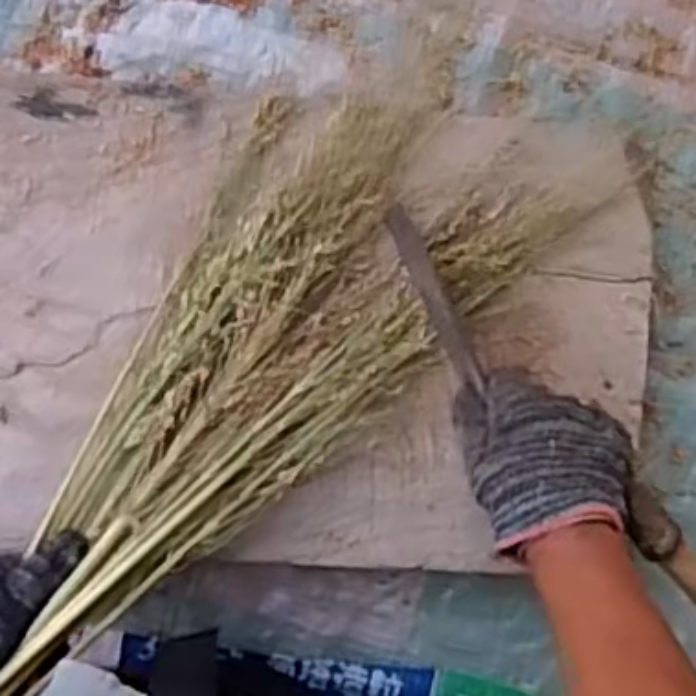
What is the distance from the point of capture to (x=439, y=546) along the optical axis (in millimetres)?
684

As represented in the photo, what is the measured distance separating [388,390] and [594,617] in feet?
0.718

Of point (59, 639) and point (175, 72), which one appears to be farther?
point (175, 72)

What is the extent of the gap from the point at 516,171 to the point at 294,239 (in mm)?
152

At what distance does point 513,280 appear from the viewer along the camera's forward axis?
2.217 feet

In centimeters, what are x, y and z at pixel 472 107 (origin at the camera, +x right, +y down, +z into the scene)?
(8.9, -17.2, 71.9)

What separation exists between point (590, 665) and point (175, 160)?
0.399 meters

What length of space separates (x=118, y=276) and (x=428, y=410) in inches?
8.60

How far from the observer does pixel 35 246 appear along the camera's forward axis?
2.215ft

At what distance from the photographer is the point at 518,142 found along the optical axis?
0.667m

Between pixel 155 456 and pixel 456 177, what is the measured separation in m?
0.262

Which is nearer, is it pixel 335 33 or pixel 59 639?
pixel 59 639

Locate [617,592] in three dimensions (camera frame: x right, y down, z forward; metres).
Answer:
(0.134, 0.120, 0.514)

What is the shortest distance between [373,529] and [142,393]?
17.1 centimetres

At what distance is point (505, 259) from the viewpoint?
0.672 meters

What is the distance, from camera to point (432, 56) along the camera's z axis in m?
0.715

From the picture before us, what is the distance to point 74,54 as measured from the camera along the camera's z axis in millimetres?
717

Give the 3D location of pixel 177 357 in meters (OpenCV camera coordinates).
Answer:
(-0.105, 0.005, 0.657)

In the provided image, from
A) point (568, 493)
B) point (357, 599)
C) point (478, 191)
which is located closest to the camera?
point (568, 493)

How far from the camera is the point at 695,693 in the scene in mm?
483

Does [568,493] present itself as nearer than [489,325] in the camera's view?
Yes

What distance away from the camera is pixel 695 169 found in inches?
28.57

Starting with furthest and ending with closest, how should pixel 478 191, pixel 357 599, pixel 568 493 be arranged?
pixel 357 599 → pixel 478 191 → pixel 568 493
